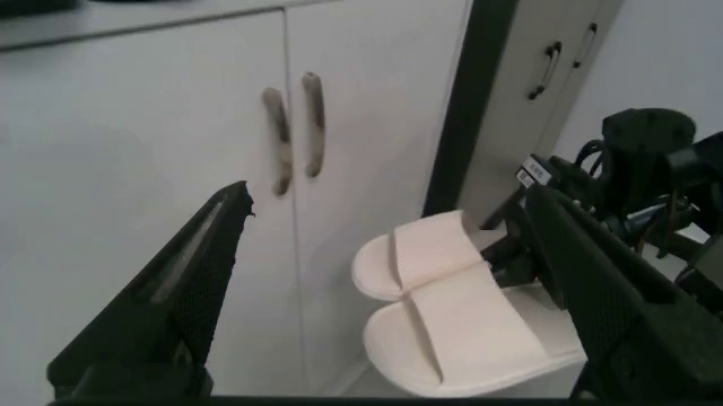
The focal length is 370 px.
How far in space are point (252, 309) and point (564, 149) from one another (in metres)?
1.233

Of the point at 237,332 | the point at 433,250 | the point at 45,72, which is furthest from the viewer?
the point at 237,332

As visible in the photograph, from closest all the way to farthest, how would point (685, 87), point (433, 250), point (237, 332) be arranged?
point (433, 250) → point (237, 332) → point (685, 87)

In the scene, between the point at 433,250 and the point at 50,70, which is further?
the point at 433,250

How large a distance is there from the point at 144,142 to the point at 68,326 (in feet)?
0.458

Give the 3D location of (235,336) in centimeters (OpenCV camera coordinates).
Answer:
(-13.8, 14.9, 41.5)

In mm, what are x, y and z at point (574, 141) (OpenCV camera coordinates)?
(735, -218, 1232)

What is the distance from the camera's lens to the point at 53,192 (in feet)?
0.697

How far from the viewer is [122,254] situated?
26.3 centimetres

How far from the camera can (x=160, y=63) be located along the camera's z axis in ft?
0.771

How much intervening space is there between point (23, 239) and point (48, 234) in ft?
0.037

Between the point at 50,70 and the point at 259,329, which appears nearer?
the point at 50,70

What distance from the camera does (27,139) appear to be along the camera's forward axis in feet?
0.634

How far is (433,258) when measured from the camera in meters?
0.307

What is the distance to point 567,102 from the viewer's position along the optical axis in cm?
116.2

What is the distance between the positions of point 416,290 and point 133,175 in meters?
0.221

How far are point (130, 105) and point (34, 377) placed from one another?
7.89 inches

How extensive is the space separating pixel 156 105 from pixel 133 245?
10.3cm

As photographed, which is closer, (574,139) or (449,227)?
(449,227)

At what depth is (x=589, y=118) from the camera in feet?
3.852

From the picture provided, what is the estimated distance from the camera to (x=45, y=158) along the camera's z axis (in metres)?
0.203

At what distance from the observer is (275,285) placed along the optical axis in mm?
434

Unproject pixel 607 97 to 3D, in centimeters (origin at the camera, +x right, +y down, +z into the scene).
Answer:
(76.7, -33.3, 111.4)
